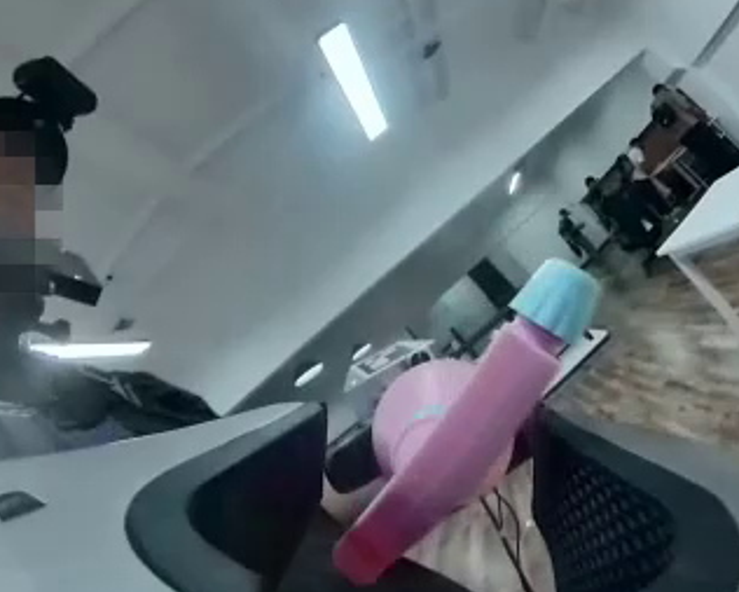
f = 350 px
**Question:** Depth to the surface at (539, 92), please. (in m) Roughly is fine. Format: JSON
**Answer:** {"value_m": 4.1}

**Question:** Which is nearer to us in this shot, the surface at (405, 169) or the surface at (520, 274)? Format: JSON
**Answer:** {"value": "surface at (405, 169)"}

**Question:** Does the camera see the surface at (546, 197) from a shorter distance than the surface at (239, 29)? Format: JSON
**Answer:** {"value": false}

